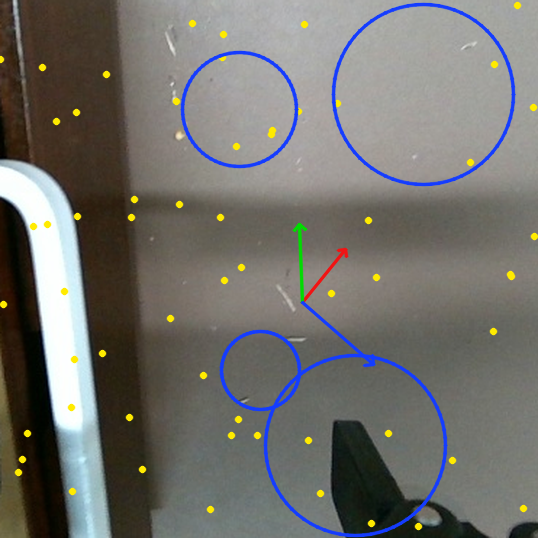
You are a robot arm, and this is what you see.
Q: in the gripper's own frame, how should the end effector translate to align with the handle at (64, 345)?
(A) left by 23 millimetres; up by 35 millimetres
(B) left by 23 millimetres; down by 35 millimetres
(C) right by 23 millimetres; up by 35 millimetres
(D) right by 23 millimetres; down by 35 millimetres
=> (A) left by 23 millimetres; up by 35 millimetres
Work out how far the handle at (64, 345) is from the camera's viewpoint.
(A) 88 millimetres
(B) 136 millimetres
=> (B) 136 millimetres
